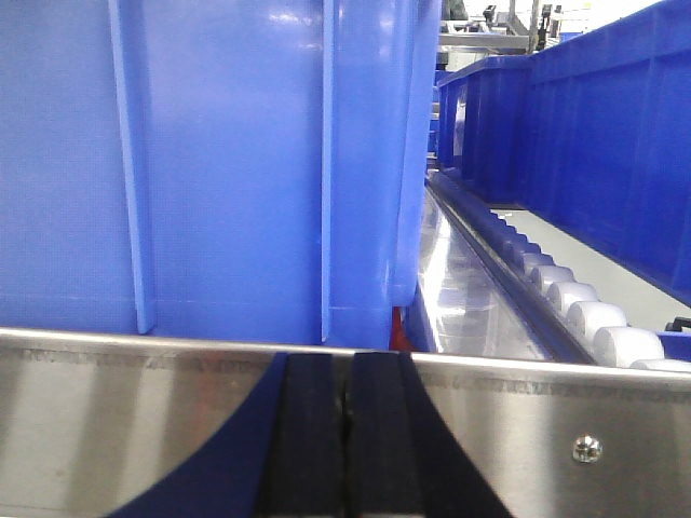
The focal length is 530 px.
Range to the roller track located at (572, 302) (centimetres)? 37.3 centimetres
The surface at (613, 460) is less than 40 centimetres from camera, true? Yes
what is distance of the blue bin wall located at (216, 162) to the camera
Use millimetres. 194 millimetres
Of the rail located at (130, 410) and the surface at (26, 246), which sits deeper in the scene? The surface at (26, 246)
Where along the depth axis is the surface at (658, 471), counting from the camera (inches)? 7.7 inches
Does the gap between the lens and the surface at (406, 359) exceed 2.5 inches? Yes
